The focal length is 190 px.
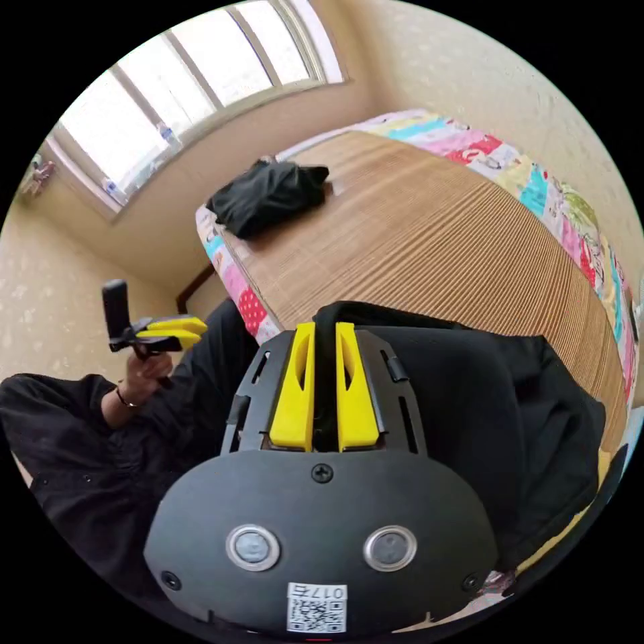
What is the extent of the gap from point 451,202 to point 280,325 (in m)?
0.509

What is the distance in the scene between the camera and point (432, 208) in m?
0.348

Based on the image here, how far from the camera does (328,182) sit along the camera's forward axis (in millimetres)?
464

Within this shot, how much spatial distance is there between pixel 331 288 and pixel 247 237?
301 mm

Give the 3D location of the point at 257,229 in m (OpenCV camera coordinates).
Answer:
(-0.171, -0.263, 0.432)

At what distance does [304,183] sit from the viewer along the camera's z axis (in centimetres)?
39.3

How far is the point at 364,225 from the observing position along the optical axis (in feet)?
1.219

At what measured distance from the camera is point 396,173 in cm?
42.0

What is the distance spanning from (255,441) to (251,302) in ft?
1.172

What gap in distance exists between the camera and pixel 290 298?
35.0 cm

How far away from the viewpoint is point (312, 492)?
0.040 metres

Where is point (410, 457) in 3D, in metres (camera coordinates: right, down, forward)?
(0.027, 0.039, 0.046)

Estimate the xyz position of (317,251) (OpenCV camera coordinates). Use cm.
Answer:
(-1.1, -16.5, 37.6)

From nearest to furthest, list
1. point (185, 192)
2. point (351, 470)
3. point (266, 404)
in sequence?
point (351, 470) < point (266, 404) < point (185, 192)

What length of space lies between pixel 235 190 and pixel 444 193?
0.569 metres

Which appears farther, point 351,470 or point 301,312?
point 301,312

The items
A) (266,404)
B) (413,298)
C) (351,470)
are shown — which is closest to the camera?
(351,470)

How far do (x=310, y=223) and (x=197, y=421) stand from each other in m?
0.514

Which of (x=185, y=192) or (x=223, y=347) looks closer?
(x=223, y=347)

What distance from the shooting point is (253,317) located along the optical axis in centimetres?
36.6

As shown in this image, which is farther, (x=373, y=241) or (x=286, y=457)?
(x=373, y=241)

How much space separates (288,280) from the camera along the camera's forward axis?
367mm

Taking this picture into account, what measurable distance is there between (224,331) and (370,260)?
1.184ft
